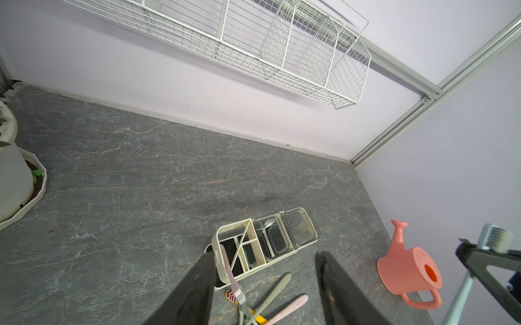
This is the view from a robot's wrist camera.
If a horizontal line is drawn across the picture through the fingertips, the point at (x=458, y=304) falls below it.
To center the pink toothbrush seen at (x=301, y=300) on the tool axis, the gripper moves 8.6 cm right and 35.8 cm down.
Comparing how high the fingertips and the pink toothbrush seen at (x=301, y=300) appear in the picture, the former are higher.
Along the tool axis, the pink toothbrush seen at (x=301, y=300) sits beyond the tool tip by 16.8 cm.
